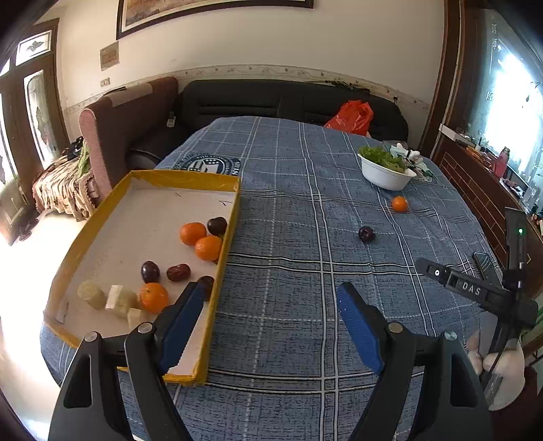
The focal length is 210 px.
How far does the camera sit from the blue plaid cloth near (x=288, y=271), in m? 0.267 meters
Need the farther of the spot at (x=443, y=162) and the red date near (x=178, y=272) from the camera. The spot at (x=443, y=162)
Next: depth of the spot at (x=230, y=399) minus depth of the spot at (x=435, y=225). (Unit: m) -0.207 meters
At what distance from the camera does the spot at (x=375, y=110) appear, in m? 1.237 meters
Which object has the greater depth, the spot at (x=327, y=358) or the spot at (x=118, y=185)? The spot at (x=118, y=185)
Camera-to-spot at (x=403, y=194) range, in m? 0.419 meters
